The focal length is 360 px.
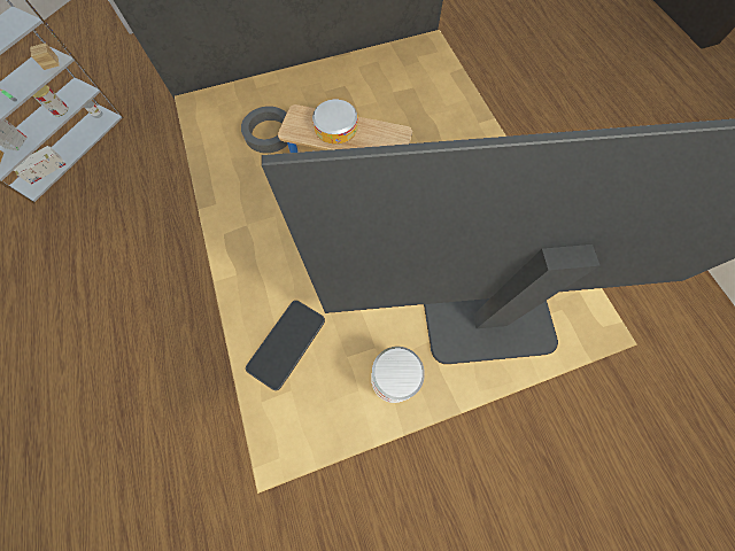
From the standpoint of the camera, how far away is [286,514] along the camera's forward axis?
1187mm

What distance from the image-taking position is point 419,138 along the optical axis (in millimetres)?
788

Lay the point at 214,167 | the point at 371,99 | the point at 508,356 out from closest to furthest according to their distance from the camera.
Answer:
the point at 508,356
the point at 214,167
the point at 371,99

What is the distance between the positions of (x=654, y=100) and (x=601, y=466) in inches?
70.89

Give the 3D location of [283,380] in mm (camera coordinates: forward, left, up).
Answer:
(594, 140, -174)

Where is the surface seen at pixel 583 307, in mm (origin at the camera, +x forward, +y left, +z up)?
(647, -391, -57)

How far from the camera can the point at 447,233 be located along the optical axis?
1.084 feet

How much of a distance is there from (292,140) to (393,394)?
0.505 metres

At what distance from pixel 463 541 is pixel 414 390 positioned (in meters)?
0.999

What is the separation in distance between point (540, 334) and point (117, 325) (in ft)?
4.995

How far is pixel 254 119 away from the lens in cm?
78.8

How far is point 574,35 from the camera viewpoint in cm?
202.1

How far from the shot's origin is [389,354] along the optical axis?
509 millimetres

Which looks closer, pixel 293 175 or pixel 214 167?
pixel 293 175

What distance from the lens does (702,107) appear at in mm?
1823

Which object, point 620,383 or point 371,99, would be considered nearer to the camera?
point 371,99

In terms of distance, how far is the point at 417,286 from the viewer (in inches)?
18.23

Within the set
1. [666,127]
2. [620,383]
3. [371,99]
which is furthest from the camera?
[620,383]

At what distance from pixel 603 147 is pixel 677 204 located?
5.88 inches

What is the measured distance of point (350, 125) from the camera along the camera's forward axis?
665 mm

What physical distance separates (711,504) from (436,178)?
1.667 m

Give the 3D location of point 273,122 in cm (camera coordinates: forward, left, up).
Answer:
(80.7, 21.1, 34.5)

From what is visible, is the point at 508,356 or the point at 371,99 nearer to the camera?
the point at 508,356
